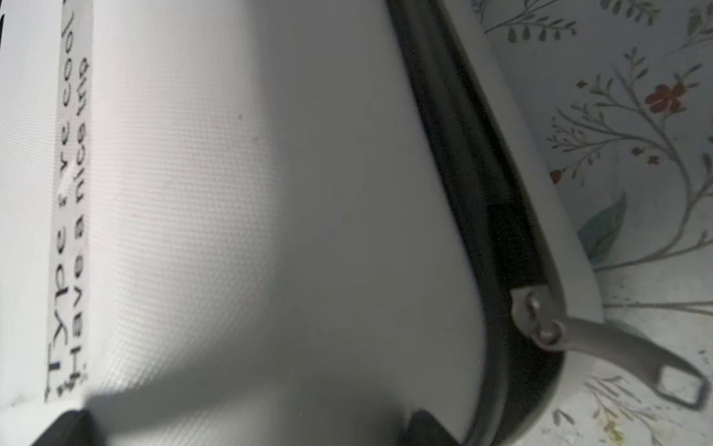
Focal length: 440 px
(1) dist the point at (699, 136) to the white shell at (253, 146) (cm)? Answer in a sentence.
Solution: The distance separating the point at (699, 136) and the white shell at (253, 146) is roughly 20.2 centimetres.
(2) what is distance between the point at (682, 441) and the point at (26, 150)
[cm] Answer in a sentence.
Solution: Between the point at (682, 441) and the point at (26, 150), the distance is 26.1 centimetres.
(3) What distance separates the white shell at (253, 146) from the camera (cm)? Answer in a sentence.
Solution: The distance from the camera to the white shell at (253, 146) is 8.8 centimetres.
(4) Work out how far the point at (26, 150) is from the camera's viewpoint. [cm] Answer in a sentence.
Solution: In this image, the depth of the point at (26, 150) is roughly 12.5 centimetres.
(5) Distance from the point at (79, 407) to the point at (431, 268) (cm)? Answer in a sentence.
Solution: The real-world distance between the point at (431, 268) and the point at (79, 407) is approximately 8.4 centimetres.
